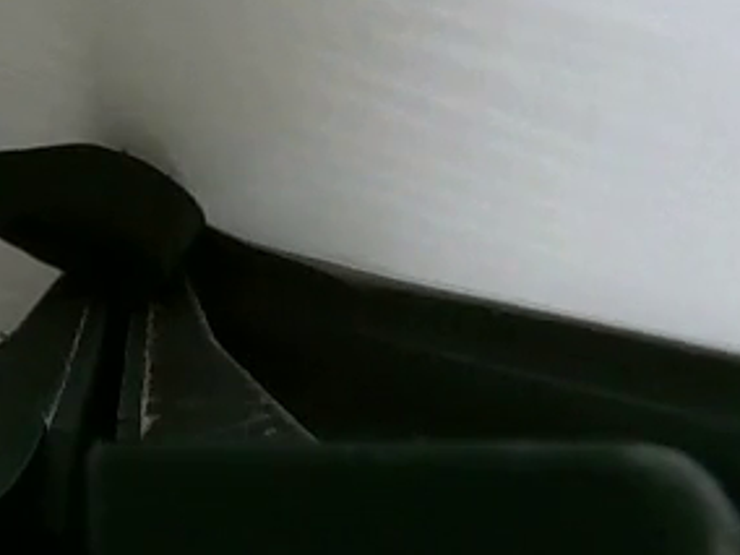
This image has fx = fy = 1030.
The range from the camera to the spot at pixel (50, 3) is 11.3 centimeters.
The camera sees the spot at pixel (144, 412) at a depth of 8.6 centimeters.
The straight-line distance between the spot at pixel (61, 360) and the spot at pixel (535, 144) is 6.4 centimeters.
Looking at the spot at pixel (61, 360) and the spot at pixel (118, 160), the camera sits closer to the spot at pixel (61, 360).
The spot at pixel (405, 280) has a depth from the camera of 14.7 centimeters.
